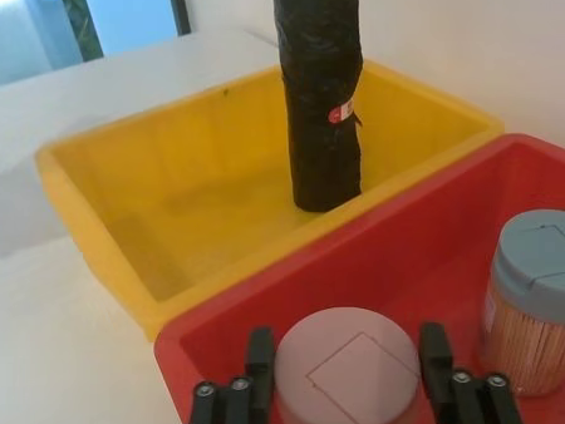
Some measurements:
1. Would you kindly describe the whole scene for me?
A yellow bin and a red bin sit side by side on a white surface near a pale wall. A black-wrapped cylindrical object stands in or over the yellow bin, while the red bin holds a clear container of toothpicks with a grey-blue lid. In the foreground, a dark gripper has its fingers on either side of a container with a pink lid.
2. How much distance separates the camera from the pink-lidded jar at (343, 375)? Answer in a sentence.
Measured from the camera, the pink-lidded jar at (343, 375) is 15.9 cm away.
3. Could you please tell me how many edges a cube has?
A cube has twelve edges.
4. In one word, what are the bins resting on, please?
Table
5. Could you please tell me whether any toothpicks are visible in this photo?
Yes, some are visible.
